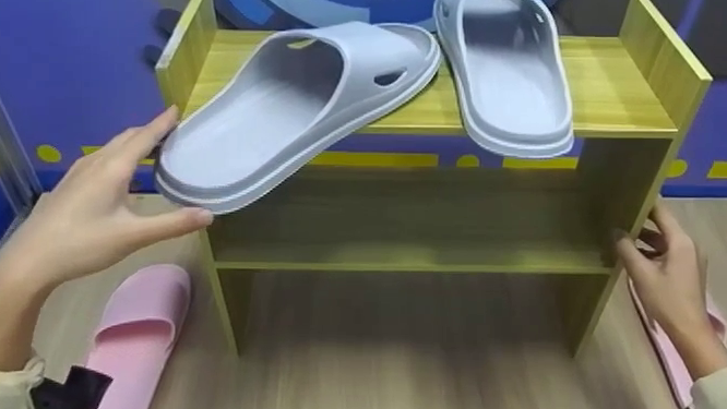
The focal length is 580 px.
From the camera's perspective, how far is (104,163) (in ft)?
1.131

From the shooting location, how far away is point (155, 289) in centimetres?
72.6

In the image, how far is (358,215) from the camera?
0.620m

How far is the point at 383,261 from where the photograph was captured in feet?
1.914

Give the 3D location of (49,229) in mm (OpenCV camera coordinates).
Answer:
(-174, 13, 326)

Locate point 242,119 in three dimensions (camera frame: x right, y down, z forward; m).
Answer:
(-0.092, -0.065, 0.438)

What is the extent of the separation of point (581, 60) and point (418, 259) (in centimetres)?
24.8

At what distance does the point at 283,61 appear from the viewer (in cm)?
48.3

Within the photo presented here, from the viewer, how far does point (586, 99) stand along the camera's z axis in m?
0.483

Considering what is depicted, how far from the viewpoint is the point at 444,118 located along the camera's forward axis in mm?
464

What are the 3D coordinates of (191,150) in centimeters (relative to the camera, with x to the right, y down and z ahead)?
(-12.1, -3.8, 40.5)

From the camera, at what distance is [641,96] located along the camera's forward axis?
484mm

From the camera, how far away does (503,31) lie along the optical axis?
1.792 feet
